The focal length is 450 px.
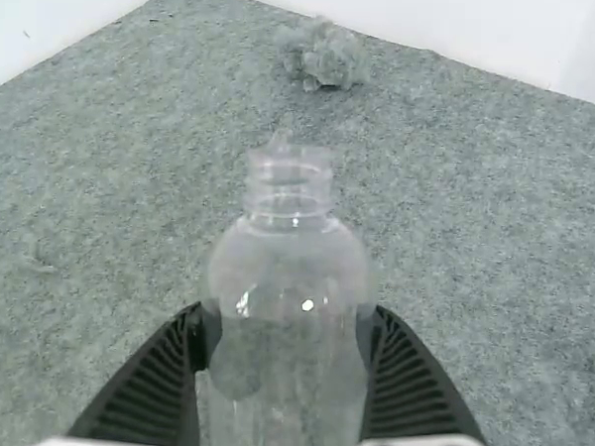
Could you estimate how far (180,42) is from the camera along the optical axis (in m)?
0.44

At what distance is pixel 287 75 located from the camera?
0.40 meters

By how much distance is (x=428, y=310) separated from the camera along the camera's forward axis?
0.838ft

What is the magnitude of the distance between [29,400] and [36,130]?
242mm

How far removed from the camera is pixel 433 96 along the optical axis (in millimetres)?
366

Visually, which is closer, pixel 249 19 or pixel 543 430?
pixel 543 430

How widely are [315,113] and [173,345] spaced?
0.29 meters

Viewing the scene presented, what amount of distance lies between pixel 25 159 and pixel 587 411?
0.41 m

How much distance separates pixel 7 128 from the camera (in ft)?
1.28

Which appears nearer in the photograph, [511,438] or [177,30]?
[511,438]

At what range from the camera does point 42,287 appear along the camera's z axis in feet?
0.93

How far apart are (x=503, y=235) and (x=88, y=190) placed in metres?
0.29

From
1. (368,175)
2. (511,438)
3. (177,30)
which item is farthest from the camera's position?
(177,30)

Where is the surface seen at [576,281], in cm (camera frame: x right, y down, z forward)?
(16.3, 3.4, 26.1)

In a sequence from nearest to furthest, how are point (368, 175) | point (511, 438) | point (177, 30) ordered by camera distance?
point (511, 438), point (368, 175), point (177, 30)

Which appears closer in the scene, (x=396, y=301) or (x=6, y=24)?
(x=396, y=301)

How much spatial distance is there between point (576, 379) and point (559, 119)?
0.20 metres

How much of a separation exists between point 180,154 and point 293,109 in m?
0.10

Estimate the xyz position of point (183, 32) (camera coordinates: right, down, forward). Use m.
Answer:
(-0.114, -0.192, 0.454)

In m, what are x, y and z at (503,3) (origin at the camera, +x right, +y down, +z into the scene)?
(0.172, -0.184, 0.376)

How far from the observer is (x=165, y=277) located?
283mm

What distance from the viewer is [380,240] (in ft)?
0.94

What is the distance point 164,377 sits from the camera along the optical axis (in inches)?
3.85
